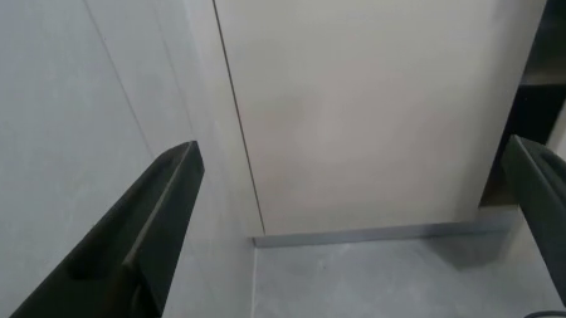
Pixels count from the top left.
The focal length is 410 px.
In the real scene, the point at (458, 151) and the point at (159, 93) are separated by forty-four centimetres, point to point.
In the real scene, the point at (382, 274) and the point at (89, 159) are separated by sixty-four centimetres, point to point.
In the real scene, the point at (386, 267) and the point at (536, 13) are separated by fifty-one centimetres, point to point.
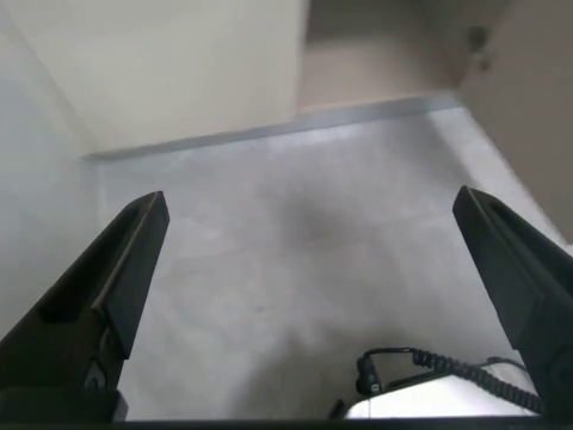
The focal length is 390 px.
In the real scene, the point at (259, 59) and the point at (496, 49) are separated by forty-two centimetres, point to point.
In the real scene, the point at (172, 24) and the point at (358, 191) are separated by fifty centimetres, point to point.
In the real scene, the point at (373, 23) and the point at (386, 73) are separated by thirteen centimetres, point to point.
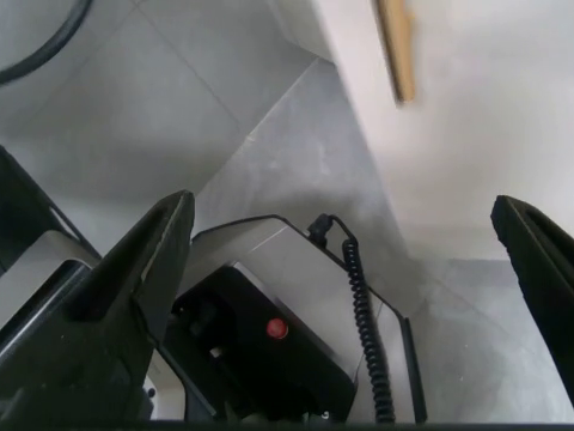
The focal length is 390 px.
In the real scene, the point at (147, 77) and the point at (67, 115) are separated by fifteen centimetres, point to point.
In the real scene, the point at (539, 351) and the point at (380, 360) are separated by twenty-nine centimetres, point to point.
In the real scene, the point at (492, 332) and the point at (28, 28) are separated by eighty-two centimetres, point to point.
